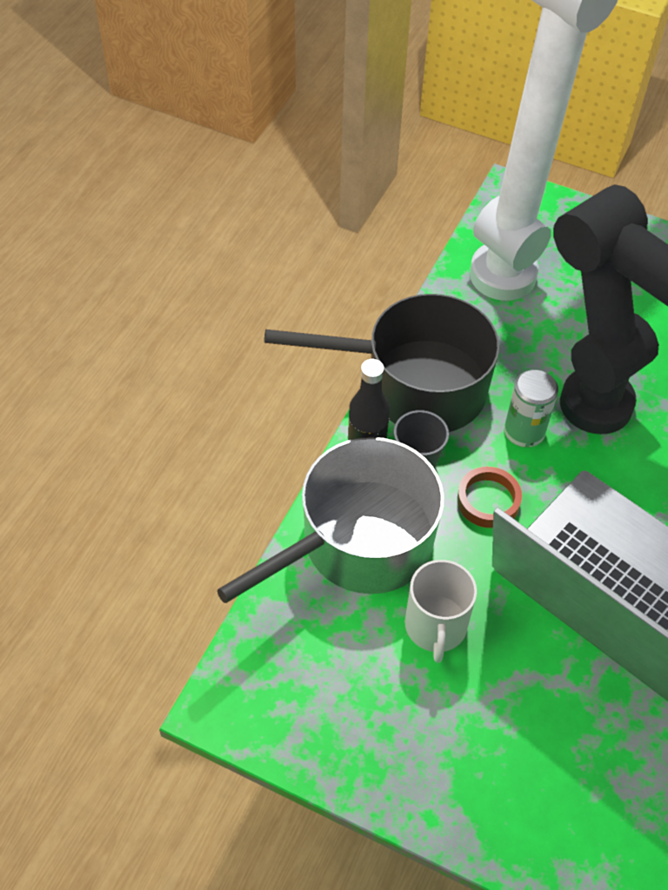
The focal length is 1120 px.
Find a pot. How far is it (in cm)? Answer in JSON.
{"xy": [424, 355], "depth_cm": 187.5}
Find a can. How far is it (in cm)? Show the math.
Position in the image: (531, 408)
Opposite edges: (510, 402), (551, 414)
Size in pixels = sqrt((551 - 510)^2 + (414 - 402)^2) = 43 px
Physical size ≈ 6.5 cm
Distance from the camera = focal length * physical size / size in pixels = 1120 * 6.5 / 43 = 169.3 cm
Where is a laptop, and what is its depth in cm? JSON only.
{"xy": [609, 556], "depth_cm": 165.2}
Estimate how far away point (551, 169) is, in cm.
315.1
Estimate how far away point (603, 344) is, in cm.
166.4
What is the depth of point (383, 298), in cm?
286.3
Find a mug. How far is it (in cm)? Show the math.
Position in the image: (441, 599)
Opposite edges: (427, 649), (451, 561)
Size in pixels = sqrt((451 - 427)^2 + (649 - 561)^2) = 91 px
Physical size ≈ 13.1 cm
Distance from the camera = focal length * physical size / size in pixels = 1120 * 13.1 / 91 = 161.2 cm
